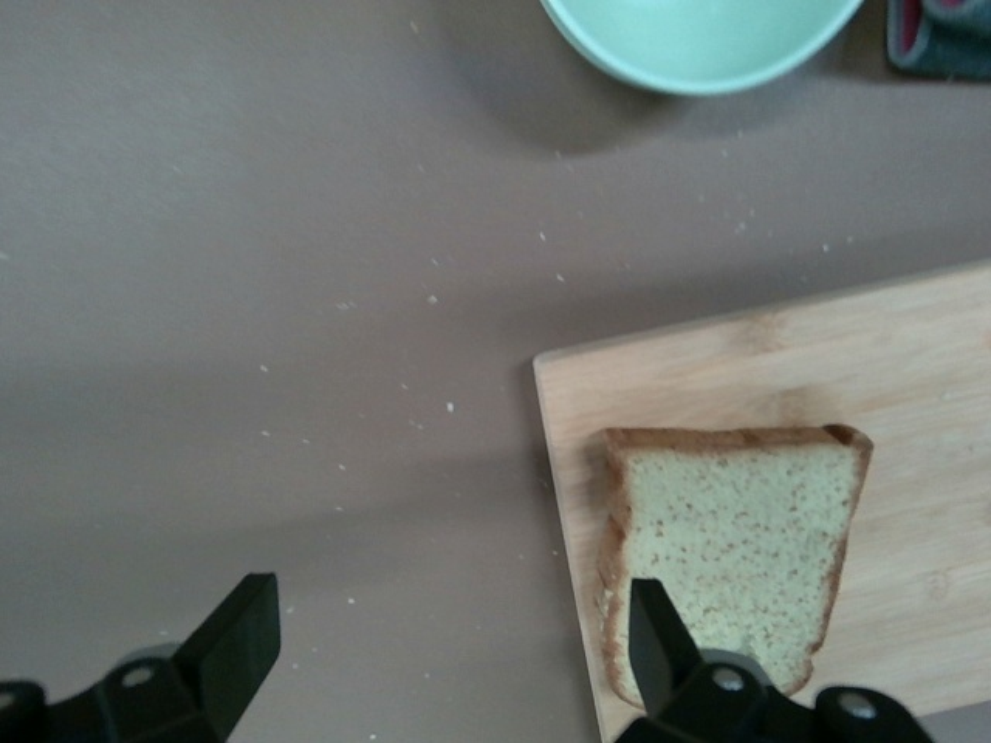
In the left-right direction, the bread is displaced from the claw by 11 centimetres to the right.
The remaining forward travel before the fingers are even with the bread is 9 centimetres.
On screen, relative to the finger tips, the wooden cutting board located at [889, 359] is higher.
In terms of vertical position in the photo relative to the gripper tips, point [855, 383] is further up.
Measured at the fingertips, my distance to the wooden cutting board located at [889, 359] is 22 centimetres.
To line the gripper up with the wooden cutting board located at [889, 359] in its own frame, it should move 18 centimetres to the right and 5 centimetres up.
